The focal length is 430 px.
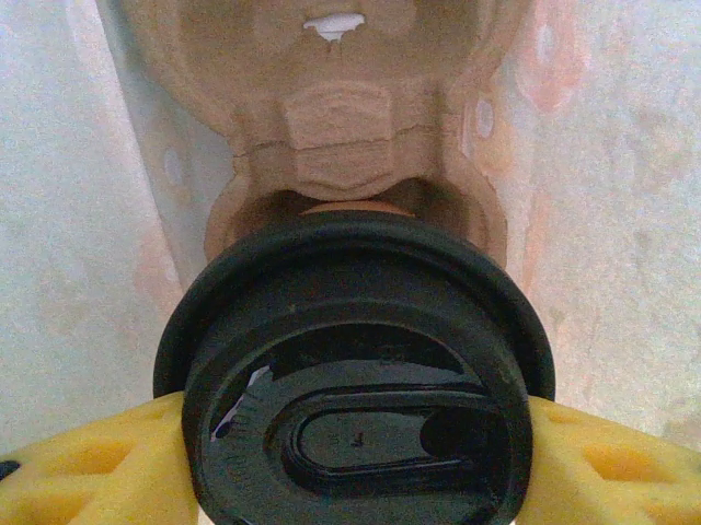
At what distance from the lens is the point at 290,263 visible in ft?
0.27

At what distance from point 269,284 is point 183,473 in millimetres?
39

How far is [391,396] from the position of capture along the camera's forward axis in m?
0.07

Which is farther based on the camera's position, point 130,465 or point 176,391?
point 176,391

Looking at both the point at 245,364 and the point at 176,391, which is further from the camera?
the point at 176,391

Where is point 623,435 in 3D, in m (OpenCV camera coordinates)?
(0.046, 0.029, 0.071)

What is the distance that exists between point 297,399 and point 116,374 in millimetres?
158

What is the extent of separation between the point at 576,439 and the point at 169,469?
0.07m

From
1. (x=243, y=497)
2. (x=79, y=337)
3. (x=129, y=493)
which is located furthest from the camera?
(x=79, y=337)

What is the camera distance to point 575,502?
0.06 m

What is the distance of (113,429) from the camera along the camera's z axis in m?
0.07

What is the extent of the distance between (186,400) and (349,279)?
0.04 meters

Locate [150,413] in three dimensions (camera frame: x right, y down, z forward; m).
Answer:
(-0.038, 0.029, 0.080)

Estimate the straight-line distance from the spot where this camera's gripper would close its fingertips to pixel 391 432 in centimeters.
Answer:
1.5

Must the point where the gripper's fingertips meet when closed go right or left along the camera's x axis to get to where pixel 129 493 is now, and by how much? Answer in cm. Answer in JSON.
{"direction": "left", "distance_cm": 3.3}

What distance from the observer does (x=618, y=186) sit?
0.16m

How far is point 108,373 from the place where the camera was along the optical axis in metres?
0.20

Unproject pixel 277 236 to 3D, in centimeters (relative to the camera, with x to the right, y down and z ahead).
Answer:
(-1.4, -0.5, 8.0)

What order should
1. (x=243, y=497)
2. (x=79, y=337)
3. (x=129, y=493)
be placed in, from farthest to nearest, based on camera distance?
(x=79, y=337) → (x=243, y=497) → (x=129, y=493)

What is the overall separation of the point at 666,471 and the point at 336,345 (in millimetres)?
54

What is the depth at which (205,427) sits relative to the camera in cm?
7.4

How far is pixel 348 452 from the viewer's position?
83 mm

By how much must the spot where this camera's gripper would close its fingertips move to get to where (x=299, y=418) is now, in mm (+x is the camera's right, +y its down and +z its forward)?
(-11, -6, -16)

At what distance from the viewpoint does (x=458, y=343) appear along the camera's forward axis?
72 mm

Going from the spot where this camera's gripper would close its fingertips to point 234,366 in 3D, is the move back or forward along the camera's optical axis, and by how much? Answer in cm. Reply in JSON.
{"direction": "back", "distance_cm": 2.1}

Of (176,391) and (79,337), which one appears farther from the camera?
(79,337)

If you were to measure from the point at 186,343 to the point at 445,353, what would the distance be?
52 millimetres
